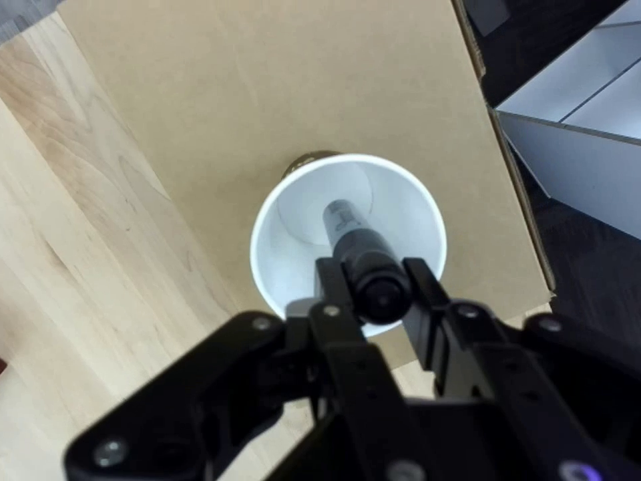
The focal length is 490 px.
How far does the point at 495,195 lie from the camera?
0.338m

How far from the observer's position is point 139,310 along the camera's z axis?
0.430m

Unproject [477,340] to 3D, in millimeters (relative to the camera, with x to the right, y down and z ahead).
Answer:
(36, 23, 116)

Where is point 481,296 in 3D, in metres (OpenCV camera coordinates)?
(0.115, 0.041, 0.361)

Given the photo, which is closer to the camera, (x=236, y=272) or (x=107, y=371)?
(x=236, y=272)

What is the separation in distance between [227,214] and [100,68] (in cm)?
11.6

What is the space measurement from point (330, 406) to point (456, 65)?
10.33 inches

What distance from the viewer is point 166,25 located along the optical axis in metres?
0.278

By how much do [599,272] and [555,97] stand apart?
2.013ft

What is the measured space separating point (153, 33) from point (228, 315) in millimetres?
248

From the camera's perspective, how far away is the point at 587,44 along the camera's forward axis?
46.83 inches

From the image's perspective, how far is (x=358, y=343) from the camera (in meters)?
0.107

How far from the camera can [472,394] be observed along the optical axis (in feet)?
0.350

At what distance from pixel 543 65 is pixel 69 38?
3.896ft

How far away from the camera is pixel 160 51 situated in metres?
0.283

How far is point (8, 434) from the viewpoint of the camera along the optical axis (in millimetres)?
460

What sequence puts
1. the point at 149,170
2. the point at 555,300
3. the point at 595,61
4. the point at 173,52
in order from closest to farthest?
1. the point at 173,52
2. the point at 149,170
3. the point at 595,61
4. the point at 555,300

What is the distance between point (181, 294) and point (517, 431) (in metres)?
0.380

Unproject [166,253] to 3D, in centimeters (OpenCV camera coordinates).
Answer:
(-13.3, 1.1, 41.4)

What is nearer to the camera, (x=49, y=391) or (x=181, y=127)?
(x=181, y=127)

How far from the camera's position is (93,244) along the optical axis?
1.329ft

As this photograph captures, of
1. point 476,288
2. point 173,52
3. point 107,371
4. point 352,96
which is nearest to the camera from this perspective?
point 173,52

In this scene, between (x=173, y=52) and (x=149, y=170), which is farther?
(x=149, y=170)
